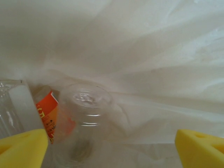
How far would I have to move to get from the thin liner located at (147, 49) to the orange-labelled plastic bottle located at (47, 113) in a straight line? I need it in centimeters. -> Close to 17.8 centimeters.
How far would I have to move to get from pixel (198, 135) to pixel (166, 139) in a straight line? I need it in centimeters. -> Close to 7.5 centimeters.
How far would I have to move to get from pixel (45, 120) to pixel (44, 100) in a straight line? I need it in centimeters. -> Close to 3.1 centimeters.
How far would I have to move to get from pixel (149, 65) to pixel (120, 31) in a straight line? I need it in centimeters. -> Close to 3.8 centimeters.
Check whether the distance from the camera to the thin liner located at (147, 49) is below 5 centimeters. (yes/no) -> No.
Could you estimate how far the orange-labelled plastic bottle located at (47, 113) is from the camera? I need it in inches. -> 8.3 inches.
